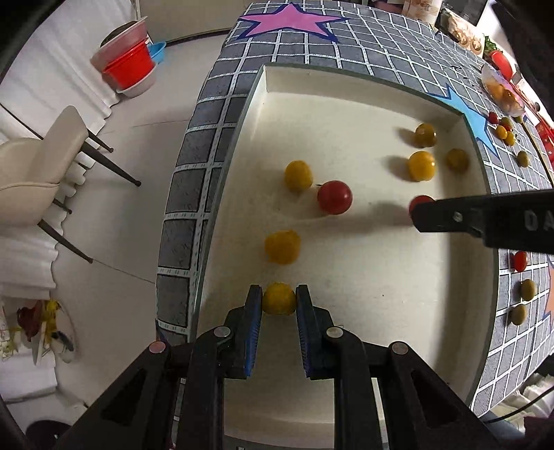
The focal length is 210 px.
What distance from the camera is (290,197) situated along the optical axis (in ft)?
0.483

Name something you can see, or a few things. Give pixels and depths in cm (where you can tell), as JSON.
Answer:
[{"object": "cream tray", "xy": [346, 80], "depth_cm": 14.8}, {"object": "red tomato", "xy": [418, 201], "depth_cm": 11.8}, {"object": "beige chair", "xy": [38, 165]}, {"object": "yellow tomato", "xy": [279, 302], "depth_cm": 11.2}]

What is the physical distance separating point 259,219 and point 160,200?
79.1cm

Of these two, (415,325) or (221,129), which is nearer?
(415,325)

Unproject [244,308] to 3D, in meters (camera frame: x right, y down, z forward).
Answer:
(-0.016, 0.034, 0.096)

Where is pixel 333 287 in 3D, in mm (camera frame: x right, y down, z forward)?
(35, 33, 132)

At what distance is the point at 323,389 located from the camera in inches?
4.60

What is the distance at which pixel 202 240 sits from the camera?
0.147 meters

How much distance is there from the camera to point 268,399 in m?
0.117

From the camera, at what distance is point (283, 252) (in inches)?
4.92

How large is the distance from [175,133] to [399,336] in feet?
3.515

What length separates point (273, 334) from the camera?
12.7 centimetres

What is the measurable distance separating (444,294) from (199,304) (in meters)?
0.174

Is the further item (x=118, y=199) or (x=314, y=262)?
(x=118, y=199)

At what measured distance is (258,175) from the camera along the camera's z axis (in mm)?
153

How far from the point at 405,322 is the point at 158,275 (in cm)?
18.6

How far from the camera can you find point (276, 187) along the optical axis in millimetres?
150

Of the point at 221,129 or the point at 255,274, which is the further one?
the point at 221,129
